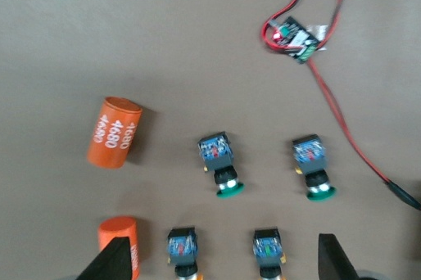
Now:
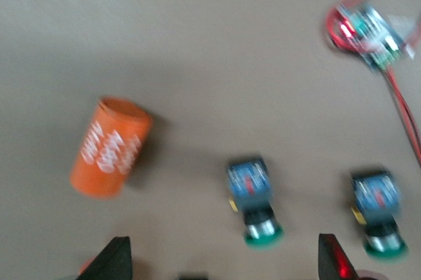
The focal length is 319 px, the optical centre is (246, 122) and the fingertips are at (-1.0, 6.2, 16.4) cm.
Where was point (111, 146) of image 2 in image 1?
[114, 129]
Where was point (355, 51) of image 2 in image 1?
[285, 51]
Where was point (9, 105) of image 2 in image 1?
[38, 108]
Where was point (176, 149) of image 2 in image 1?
[163, 132]
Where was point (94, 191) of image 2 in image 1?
[105, 165]
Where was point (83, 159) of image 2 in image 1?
[95, 141]
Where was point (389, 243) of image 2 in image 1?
[321, 187]
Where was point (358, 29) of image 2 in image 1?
[285, 35]
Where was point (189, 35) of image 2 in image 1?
[166, 48]
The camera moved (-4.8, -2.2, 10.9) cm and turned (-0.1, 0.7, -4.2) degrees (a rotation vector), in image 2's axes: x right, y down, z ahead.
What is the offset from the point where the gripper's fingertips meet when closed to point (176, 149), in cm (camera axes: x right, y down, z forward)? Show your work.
Same point in image 1: (163, 132)
Lens distortion: small
With the camera's turn undone = (163, 132) rotated by (0.1, -0.7, 4.2) degrees = (158, 125)
Disparity in y = 125 - 149 = -24 px
Pixels from centre = 125 - 122 = 3 px
Depth = (focal length · move down - pixels from centre · move ahead) / disparity = (319 · (-2.2) - 3 · 10.9) / (-24) = (-701.8 - 32.7) / (-24) = -734.5 / (-24) = 30.6 cm
Right of the camera = (x - centre x) · depth / focal length = (176 - 246) · 30.6 / 319 = -6.7 cm
Down from the camera = (y - centre y) · depth / focal length = (149 - 122) · 30.6 / 319 = 2.6 cm
From the fingertips = (right, down, depth) - fingertips = (-6.7, 2.6, 30.6) - (-1.0, 6.2, 16.4) = (-5.7, -3.6, 14.2) cm
Between the fingers? no
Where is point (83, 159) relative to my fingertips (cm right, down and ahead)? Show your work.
Same point in image 1: (95, 141)
Lens distortion: small
With the camera's turn undone = (95, 141) rotated by (0.1, -0.7, 4.2) degrees = (89, 129)
Disparity in y = 129 - 159 = -30 px
Pixels from centre = 129 - 122 = 7 px
Depth = (focal length · move down - pixels from centre · move ahead) / disparity = (319 · (-2.2) - 7 · 10.9) / (-30) = (-701.8 - 76.3) / (-30) = -778.1 / (-30) = 25.9 cm
Right of the camera ≈ -13.4 cm
Down from the camera ≈ 3.0 cm
From the fingertips = (right, down, depth) - fingertips = (-13.4, 3.0, 25.9) - (-1.0, 6.2, 16.4) = (-12.4, -3.2, 9.5) cm
Between the fingers? no
